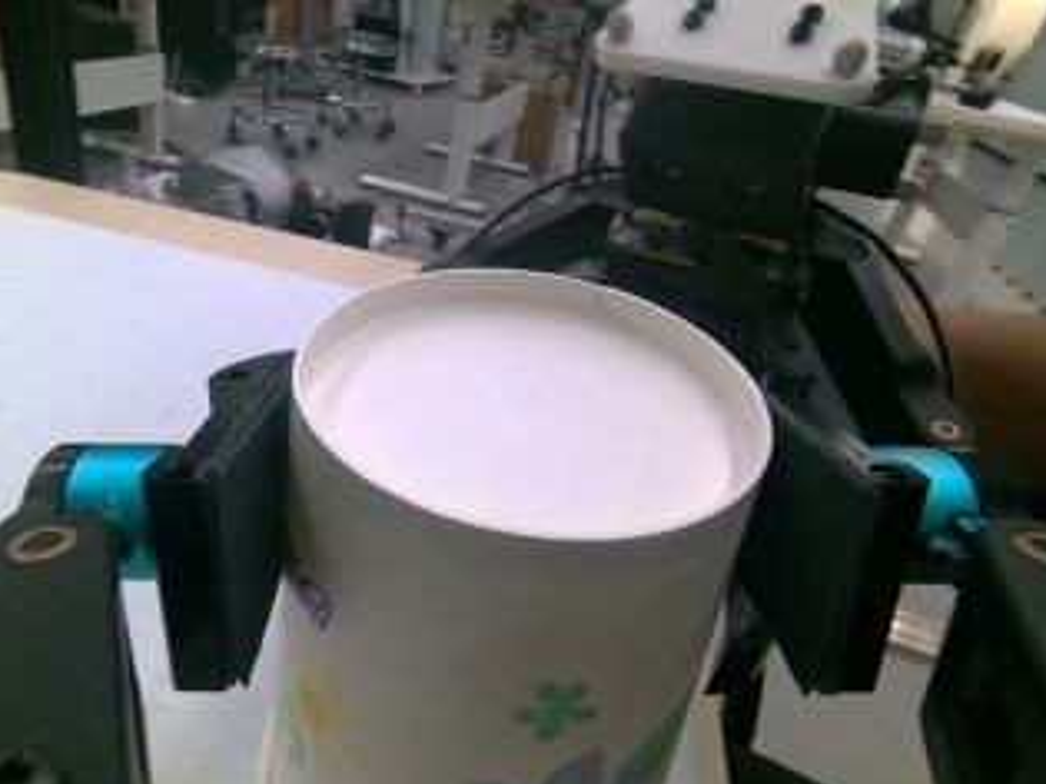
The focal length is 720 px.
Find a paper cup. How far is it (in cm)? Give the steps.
Position in the image: (536, 436)
Edges: (290, 527), (731, 555)
Size in the image = √((731 - 290)² + (555 - 527)²) = 442 px
True size ≈ 5.1 cm
Depth = focal length × true size / size in the image = 720 × 5.1 / 442 = 8.3 cm
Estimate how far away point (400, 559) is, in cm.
7.5
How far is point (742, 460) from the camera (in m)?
0.084
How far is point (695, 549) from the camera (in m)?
0.075
